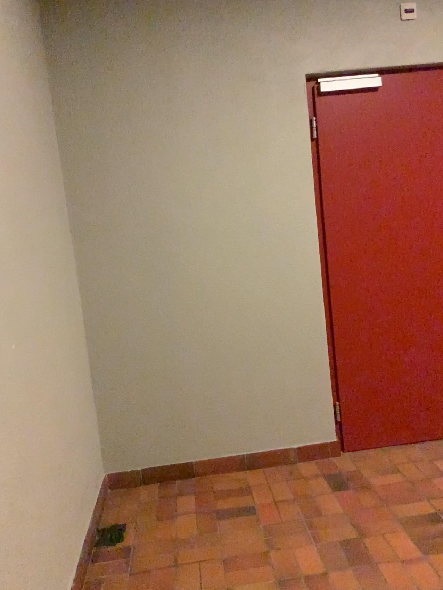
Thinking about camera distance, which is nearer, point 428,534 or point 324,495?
point 428,534

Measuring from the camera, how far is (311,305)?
316cm

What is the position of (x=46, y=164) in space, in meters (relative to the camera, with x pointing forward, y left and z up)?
(2.56, 0.81, 0.60)

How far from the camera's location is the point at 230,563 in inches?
92.7

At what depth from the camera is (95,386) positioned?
3.11 metres

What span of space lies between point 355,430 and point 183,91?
7.16ft

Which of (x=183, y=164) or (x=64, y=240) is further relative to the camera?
(x=183, y=164)

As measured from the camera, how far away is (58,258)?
2627 mm

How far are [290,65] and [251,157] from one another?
1.76ft

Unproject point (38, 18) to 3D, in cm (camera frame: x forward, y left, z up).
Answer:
(272, 91, 136)

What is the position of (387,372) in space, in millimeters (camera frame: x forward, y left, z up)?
(3284, -984, -463)

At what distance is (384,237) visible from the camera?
3.18 meters

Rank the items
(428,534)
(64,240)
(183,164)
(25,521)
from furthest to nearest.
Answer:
(183,164) → (64,240) → (428,534) → (25,521)

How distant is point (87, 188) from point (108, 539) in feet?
5.79

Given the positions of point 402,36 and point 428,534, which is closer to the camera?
point 428,534

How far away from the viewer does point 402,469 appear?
3.01 meters

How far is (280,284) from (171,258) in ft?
2.08

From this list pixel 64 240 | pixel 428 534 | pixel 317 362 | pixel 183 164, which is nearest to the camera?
pixel 428 534

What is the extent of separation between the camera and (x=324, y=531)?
2.50 metres

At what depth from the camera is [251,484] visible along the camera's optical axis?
3.02m

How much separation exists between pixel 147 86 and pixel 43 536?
2201 mm

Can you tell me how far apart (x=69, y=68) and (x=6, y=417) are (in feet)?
6.49

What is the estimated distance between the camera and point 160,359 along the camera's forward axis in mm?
3136
